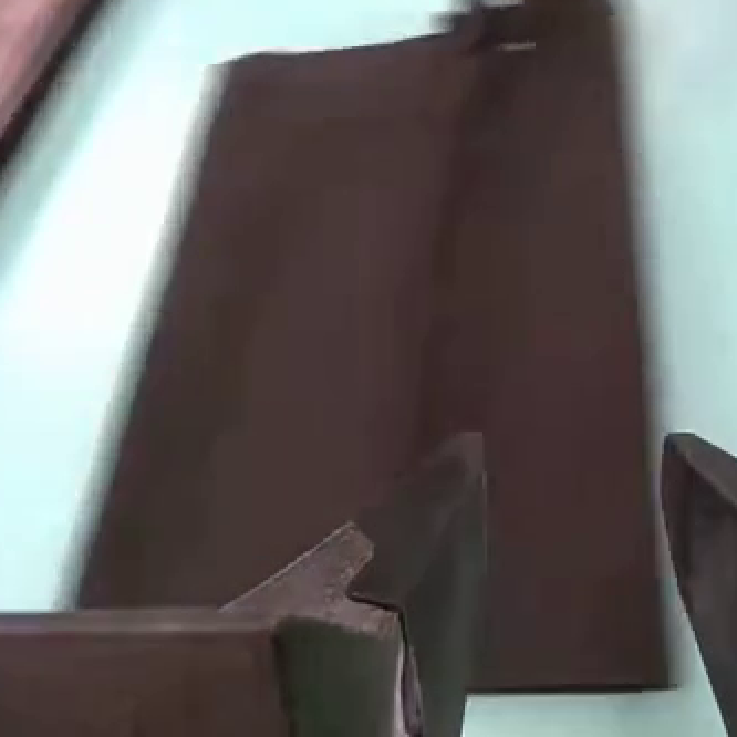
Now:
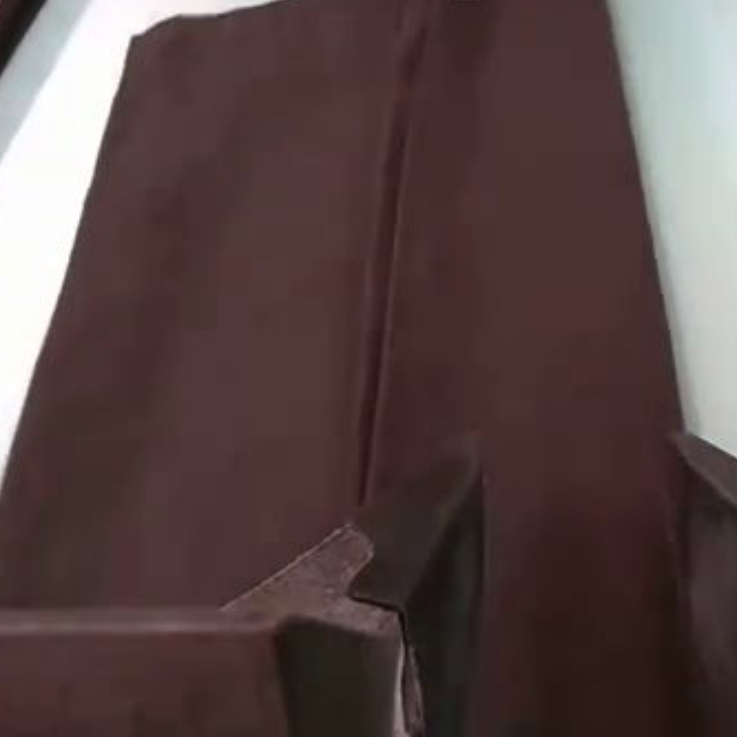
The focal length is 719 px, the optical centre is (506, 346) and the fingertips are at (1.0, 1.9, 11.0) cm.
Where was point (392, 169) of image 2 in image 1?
[448, 203]
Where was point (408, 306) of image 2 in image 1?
[449, 324]
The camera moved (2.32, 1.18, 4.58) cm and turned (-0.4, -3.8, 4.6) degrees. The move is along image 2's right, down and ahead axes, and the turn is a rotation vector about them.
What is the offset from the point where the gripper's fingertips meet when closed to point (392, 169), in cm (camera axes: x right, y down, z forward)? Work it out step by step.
In image 1: (448, 203)
Lens distortion: small
Without the rotation = (448, 203) rotated by (0.4, 3.8, -4.6) degrees = (484, 202)
Disparity in x = 484 - 392 = 92 px
Pixels from centre = 484 - 506 = -22 px
Depth = (focal length * move right - pixels from centre * move ahead) / disparity = (719 * 2.32 - (-22) * 4.58) / 92 = (1668.08 - (-100.76)) / 92 = 1768.84 / 92 = 19.2 cm
Right of the camera = (x - centre x) * depth / focal length = (392 - 506) * 19.2 / 719 = -3.0 cm
Down from the camera = (y - centre y) * depth / focal length = (169 - 346) * 19.2 / 719 = -4.7 cm
Offset = (right, down, depth) - fingertips = (-3.0, -4.7, 19.2) - (1.0, 1.9, 11.0) = (-4.0, -6.6, 8.2) cm
Between the fingers? no
